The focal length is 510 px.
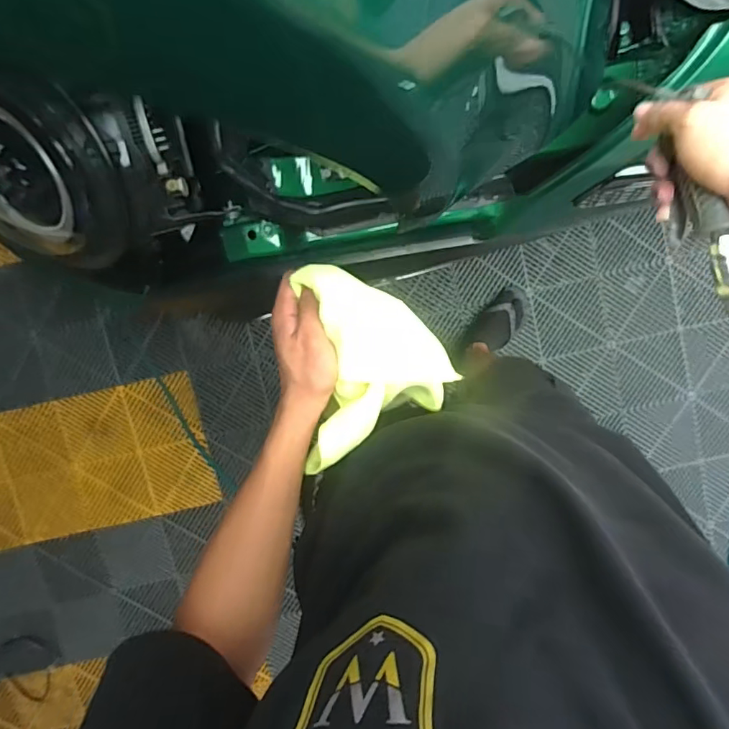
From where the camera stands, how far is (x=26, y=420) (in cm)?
145.3

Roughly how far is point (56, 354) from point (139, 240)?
102.9 centimetres

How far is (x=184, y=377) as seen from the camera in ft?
4.713

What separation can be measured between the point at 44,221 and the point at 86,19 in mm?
326

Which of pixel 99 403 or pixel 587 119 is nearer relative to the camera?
pixel 587 119

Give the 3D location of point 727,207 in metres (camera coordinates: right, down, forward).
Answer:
(0.273, -0.118, 0.384)

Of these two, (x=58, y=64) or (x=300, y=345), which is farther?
(x=58, y=64)

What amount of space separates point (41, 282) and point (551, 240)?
4.644ft

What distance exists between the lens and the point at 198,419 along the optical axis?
147.7 cm

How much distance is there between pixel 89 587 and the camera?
5.022 ft

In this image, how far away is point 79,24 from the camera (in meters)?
0.508

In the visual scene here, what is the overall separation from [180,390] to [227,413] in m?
0.150

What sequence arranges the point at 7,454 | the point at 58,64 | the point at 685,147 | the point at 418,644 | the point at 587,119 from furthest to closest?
the point at 7,454, the point at 587,119, the point at 58,64, the point at 685,147, the point at 418,644

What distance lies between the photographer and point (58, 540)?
1514mm

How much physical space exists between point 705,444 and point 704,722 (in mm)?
1505

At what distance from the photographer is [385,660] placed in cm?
22.3

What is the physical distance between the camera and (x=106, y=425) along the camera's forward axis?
148.1 centimetres

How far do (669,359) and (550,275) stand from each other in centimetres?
41.0

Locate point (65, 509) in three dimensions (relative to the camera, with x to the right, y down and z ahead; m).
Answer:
(-0.879, 0.426, 1.506)

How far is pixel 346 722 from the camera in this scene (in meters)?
0.208

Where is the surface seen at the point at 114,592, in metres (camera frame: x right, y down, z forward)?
(-0.735, 0.670, 1.507)

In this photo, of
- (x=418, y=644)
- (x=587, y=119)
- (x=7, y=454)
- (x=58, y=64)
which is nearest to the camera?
(x=418, y=644)

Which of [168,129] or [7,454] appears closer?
[168,129]
